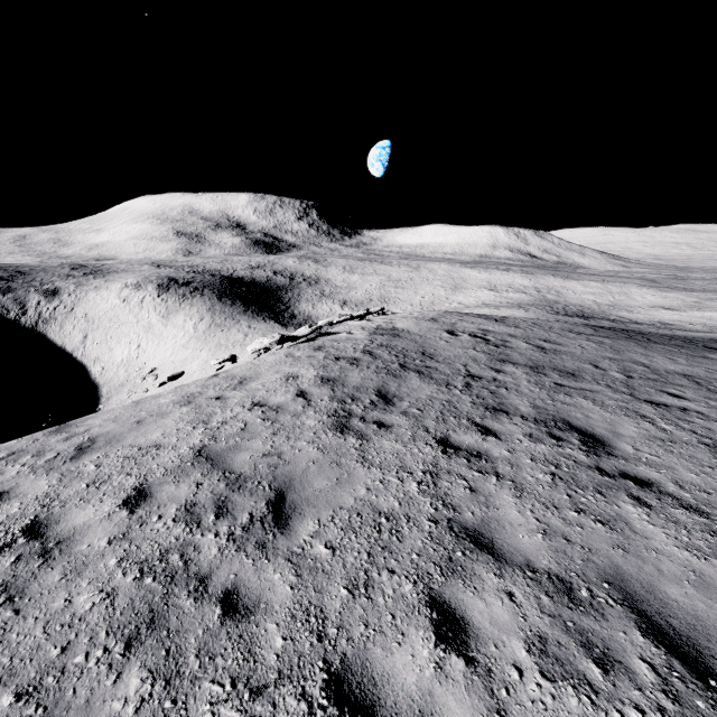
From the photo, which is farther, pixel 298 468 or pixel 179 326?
pixel 179 326

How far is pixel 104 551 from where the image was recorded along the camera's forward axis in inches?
155

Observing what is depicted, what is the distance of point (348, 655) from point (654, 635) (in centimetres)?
275

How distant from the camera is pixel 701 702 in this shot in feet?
8.93

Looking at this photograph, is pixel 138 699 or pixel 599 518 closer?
pixel 138 699

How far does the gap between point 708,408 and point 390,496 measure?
8.32m

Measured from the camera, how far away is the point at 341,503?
480cm

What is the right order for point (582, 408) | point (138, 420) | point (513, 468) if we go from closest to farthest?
point (513, 468)
point (138, 420)
point (582, 408)

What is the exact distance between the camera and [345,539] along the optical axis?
165 inches

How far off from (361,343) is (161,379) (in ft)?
170

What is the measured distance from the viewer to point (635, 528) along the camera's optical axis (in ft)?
14.8

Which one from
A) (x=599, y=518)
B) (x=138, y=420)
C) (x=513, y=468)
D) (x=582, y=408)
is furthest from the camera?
(x=582, y=408)

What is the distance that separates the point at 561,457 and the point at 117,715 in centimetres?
627

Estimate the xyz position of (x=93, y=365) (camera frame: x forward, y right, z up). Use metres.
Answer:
(59.72, -44.14, -1.21)

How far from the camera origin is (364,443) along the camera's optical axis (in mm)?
6332

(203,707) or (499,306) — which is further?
(499,306)

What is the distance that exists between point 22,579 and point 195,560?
5.32 feet

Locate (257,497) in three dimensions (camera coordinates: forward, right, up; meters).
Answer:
(4.87, -1.38, -1.89)

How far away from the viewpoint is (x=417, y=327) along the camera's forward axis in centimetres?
1631

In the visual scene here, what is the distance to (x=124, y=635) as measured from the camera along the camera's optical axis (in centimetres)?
310

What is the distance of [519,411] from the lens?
306 inches

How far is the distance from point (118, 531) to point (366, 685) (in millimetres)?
3271

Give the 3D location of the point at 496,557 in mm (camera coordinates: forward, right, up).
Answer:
(4008, 1547, -2223)
